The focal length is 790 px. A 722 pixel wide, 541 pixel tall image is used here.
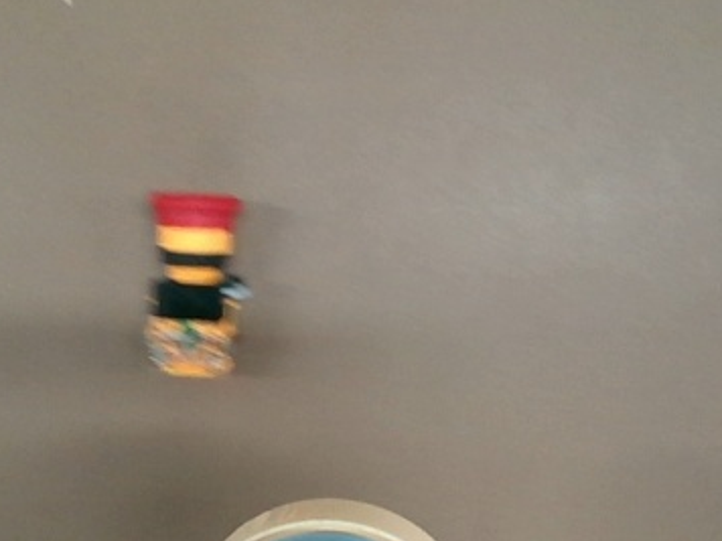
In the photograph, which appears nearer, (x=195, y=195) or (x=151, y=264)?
(x=195, y=195)

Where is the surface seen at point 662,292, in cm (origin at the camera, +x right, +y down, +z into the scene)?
(13.7, 1.0, 35.7)

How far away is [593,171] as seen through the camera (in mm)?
356

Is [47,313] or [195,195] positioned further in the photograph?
[47,313]

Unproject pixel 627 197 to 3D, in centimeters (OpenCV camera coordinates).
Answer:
(12.0, -3.2, 35.6)

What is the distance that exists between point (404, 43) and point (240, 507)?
0.223 metres

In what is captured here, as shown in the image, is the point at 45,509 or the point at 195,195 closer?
the point at 195,195

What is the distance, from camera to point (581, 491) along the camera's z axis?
1.175 ft

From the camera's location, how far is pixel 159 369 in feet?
1.175

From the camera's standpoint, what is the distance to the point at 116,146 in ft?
1.170

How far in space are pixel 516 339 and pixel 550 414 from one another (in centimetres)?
3.9

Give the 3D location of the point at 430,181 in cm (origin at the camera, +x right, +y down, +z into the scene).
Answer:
(3.1, -3.9, 35.7)

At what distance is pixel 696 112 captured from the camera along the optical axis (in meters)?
0.355

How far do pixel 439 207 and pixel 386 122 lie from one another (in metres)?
0.044

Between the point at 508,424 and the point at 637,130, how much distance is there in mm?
144

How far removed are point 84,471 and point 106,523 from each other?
0.027 meters

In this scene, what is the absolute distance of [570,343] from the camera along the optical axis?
14.06 inches

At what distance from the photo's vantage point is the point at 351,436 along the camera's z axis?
0.358 meters

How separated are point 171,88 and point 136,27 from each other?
30 millimetres

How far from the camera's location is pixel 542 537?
0.359 m

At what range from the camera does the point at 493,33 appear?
0.355 meters
